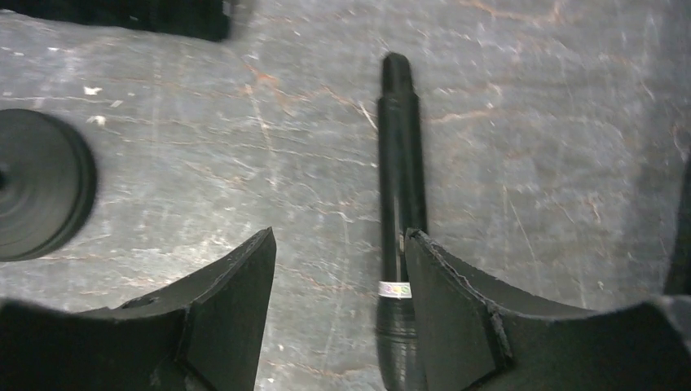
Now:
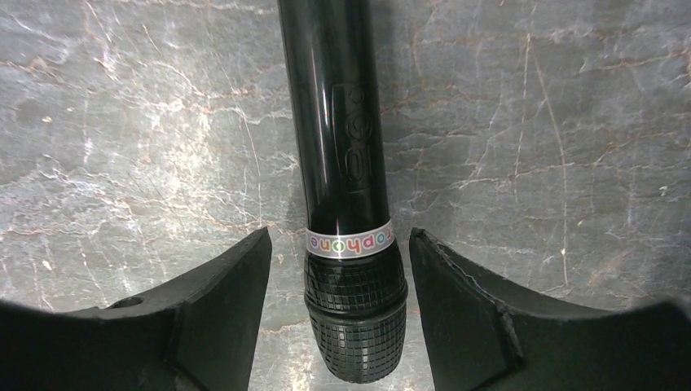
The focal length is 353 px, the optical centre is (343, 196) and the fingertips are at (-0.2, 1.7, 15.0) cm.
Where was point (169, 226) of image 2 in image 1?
[282, 283]
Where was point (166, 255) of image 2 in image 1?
[275, 304]
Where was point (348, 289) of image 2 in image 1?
[407, 317]
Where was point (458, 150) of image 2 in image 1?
[469, 248]
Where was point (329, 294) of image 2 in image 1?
[394, 320]
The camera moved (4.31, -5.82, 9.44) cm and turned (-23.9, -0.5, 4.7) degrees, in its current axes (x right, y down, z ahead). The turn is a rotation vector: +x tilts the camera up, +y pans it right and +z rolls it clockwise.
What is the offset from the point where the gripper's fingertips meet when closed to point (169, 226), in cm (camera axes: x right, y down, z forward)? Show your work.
Same point in image 1: (282, 283)
Lens distortion: small
With the camera's turn undone = (282, 283) rotated by (23.9, 0.5, -4.7) degrees = (287, 138)
Disparity in x = 287 - 169 = 118 px
Pixels from centre = 287 - 343 = -56 px
Depth = (focal length · move right - pixels from centre · move ahead) / disparity = (353 · 4.31 - (-56) · 9.44) / 118 = (1521.43 - (-528.64)) / 118 = 2050.07 / 118 = 17.4 cm
Right of the camera = (x - centre x) · depth / focal length = (169 - 343) · 17.4 / 353 = -8.6 cm
Down from the camera = (y - centre y) · depth / focal length = (226 - 196) · 17.4 / 353 = 1.5 cm
From the fingertips = (right, down, depth) - fingertips = (-8.6, 1.5, 17.4) - (-0.2, 1.7, 15.0) = (-8.4, -0.2, 2.4) cm
Between the fingers? no
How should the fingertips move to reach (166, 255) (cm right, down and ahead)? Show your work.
Same point in image 1: (275, 304)
Lens distortion: small
With the camera's turn undone = (275, 304) rotated by (23.9, 0.5, -4.7) degrees = (284, 158)
Disparity in x = 284 - 166 = 118 px
Pixels from centre = 284 - 343 = -59 px
Depth = (focal length · move right - pixels from centre · move ahead) / disparity = (353 · 4.31 - (-59) · 9.44) / 118 = (1521.43 - (-556.96)) / 118 = 2078.39 / 118 = 17.6 cm
Right of the camera = (x - centre x) · depth / focal length = (166 - 343) · 17.6 / 353 = -8.8 cm
Down from the camera = (y - centre y) · depth / focal length = (255 - 196) · 17.6 / 353 = 2.9 cm
From the fingertips = (right, down, depth) - fingertips = (-8.8, 2.9, 17.6) - (-0.2, 1.7, 15.0) = (-8.6, 1.2, 2.6) cm
Between the fingers? no
